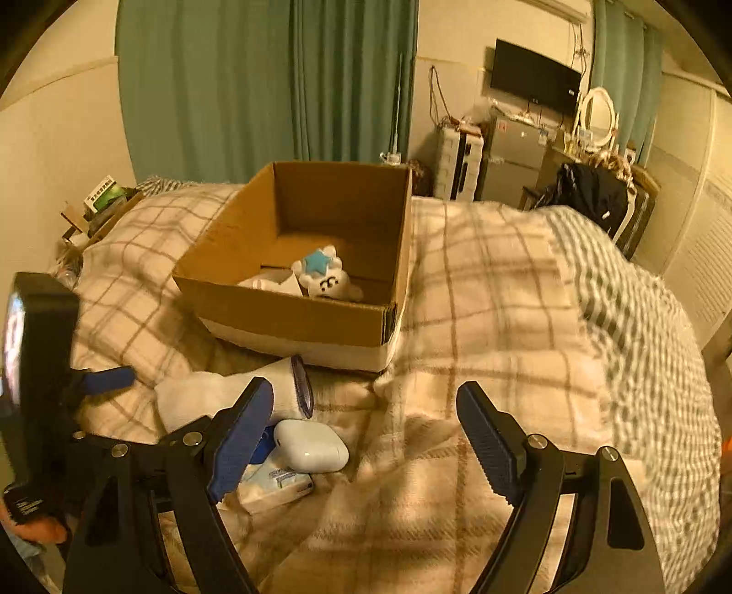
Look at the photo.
Q1. How far is pixel (173, 243) from where the picture was taken?
A1. Somewhere near 0.300 m.

Q2. Could you tell me how far apart the tissue pack at (275, 487) and the plaid blanket at (481, 297) really are?
A2. Around 0.250 m.

Q3. Judge whether the sock at (220, 398) lies more than 0.4 m away from the camera. Answer yes or no.
A3. No

Q4. Can you tell how far the case at (311, 446) is from the camera?
A4. Roughly 0.170 m.

Q5. How far into the scene is the box at (298, 315), counting from the camera?
A5. Roughly 0.190 m.

Q6. For this image, determine the depth of the tissue pack at (275, 487).
A6. 0.154 m, roughly.

Q7. What's the camera's distance to the plaid blanket at (481, 297)?
A7. 0.272 m or so.

